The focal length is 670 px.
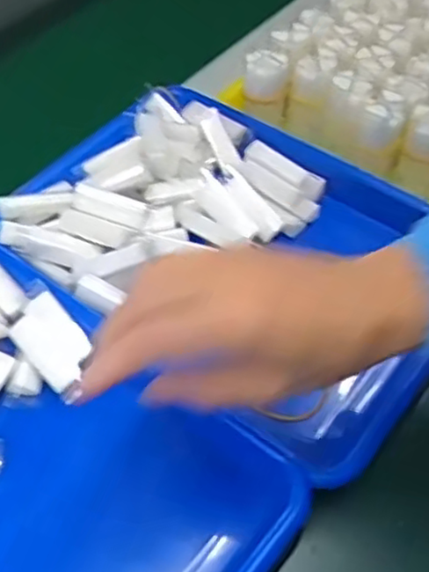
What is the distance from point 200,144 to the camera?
21.46 inches

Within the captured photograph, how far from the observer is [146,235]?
50.0 centimetres

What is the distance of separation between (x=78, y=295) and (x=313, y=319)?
208 mm

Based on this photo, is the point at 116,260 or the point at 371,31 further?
the point at 371,31

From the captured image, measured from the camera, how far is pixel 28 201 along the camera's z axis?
49.7 cm

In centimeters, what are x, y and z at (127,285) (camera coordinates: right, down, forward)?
(-6.2, 0.0, 47.0)

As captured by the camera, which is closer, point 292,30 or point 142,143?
point 142,143

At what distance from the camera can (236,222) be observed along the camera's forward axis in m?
0.509

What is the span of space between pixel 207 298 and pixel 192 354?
2.6 centimetres

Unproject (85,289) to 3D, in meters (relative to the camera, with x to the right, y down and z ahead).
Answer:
(-0.090, 0.002, 0.461)

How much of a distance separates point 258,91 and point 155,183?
12.6 cm

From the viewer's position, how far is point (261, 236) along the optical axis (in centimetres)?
51.2

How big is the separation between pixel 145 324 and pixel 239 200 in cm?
24.1

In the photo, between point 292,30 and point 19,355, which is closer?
point 19,355

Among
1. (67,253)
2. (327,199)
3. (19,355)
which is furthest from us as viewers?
(327,199)

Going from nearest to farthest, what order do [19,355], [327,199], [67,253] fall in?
[19,355] → [67,253] → [327,199]

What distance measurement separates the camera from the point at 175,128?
0.553 metres

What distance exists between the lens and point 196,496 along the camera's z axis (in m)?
0.449

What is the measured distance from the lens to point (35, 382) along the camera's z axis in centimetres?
42.8

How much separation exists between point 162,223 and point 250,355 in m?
0.225

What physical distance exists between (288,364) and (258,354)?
0.055 feet

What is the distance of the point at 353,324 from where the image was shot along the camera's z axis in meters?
0.308

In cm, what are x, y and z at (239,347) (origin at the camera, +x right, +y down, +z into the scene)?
(1.1, 2.7, 29.8)
